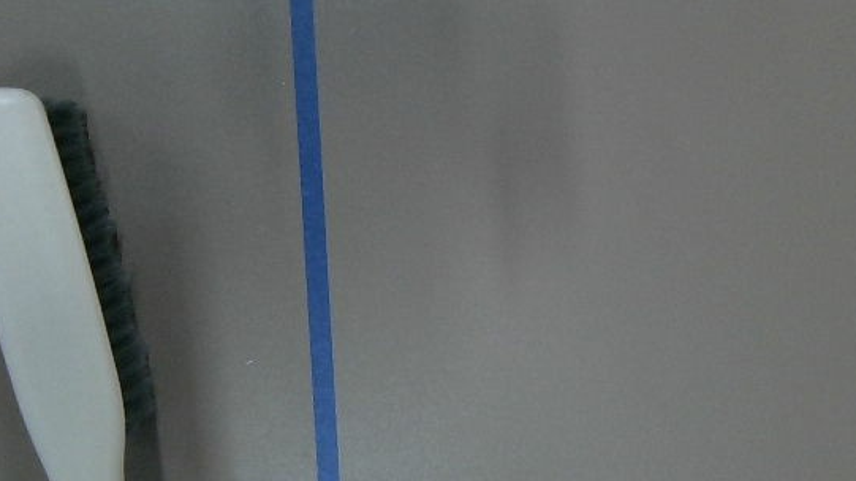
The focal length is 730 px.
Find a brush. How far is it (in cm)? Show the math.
Location: (41, 231)
Endpoints: (14, 393), (145, 358)
Span in pixels = sqrt((145 - 14)**2 + (393 - 358)**2) = 136 px
Physical span ~ 5.6 cm
Distance from the camera = focal length * physical span / span in pixels = 730 * 5.6 / 136 = 30.1 cm
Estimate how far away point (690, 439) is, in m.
0.348
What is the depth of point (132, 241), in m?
0.322
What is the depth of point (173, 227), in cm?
32.2
